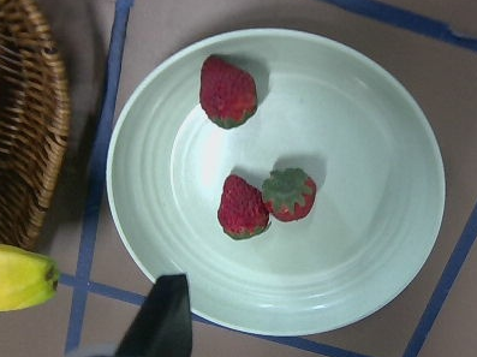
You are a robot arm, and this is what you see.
What side-to-side motion aligns the claw with the plate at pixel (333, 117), in cm? Tell me briefly. Close to 0.6 centimeters to the left.
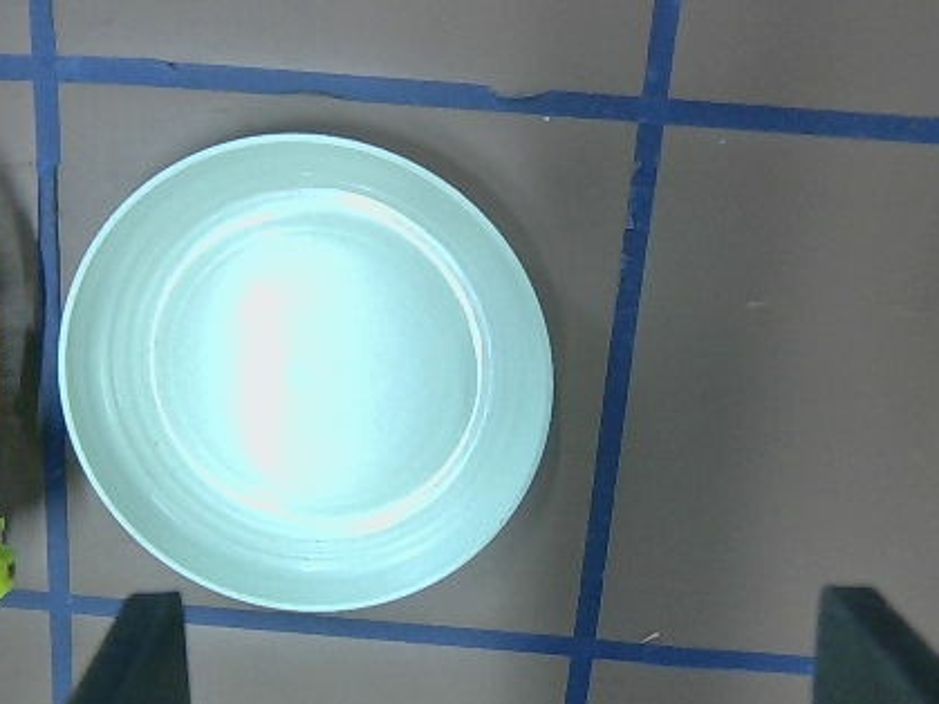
What side-to-side motion aligns the claw with the plate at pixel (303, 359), in cm? Tell me briefly. Close to 6.8 centimeters to the left.
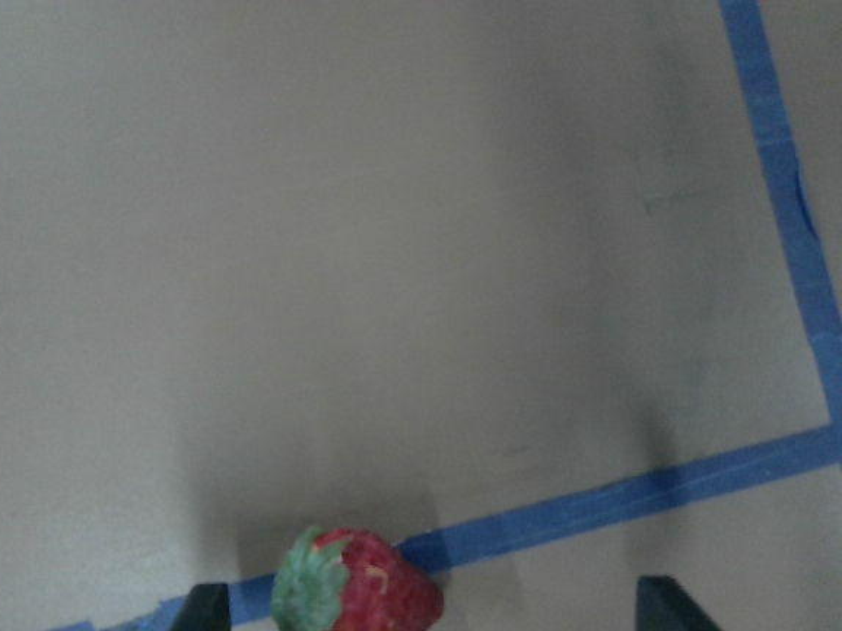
What side-to-side motion aligns the claw with the strawberry, in cm? Tell me briefly. Close to 1.7 centimeters to the left.
